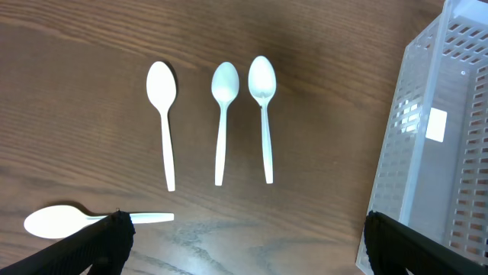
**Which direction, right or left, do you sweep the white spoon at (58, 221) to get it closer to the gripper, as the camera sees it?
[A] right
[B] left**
A

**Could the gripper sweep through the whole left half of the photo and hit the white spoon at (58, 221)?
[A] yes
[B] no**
A

